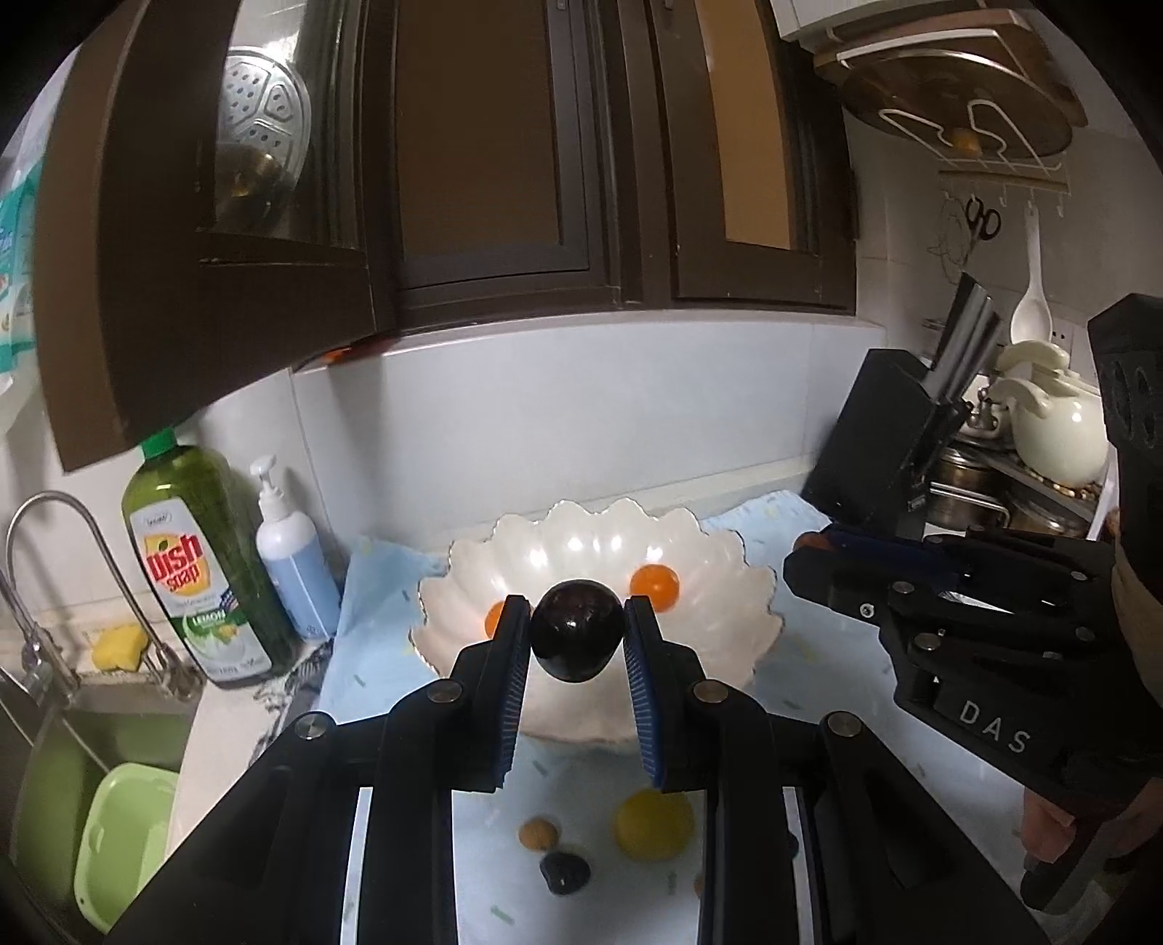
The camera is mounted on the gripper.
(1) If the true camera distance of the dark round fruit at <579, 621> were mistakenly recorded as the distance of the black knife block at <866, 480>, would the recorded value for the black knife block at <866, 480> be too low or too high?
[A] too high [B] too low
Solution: B
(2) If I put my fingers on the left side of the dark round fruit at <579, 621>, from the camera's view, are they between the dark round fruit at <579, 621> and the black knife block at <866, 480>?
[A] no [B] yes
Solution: A
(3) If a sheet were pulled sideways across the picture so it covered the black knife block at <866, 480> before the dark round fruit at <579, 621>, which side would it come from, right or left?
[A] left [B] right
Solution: B
